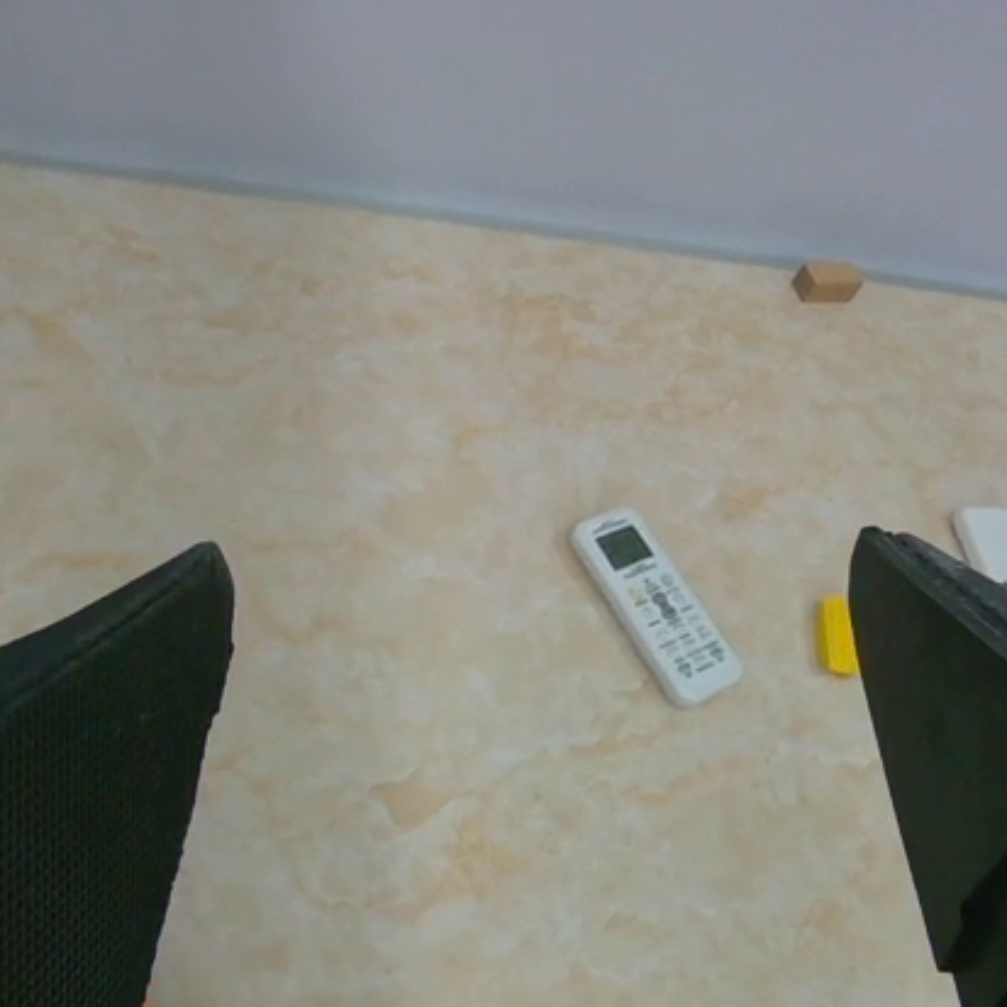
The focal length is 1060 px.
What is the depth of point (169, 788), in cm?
12.0
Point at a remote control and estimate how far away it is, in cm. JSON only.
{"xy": [664, 618], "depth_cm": 64.8}
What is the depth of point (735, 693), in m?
0.638
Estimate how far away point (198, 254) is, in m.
0.747
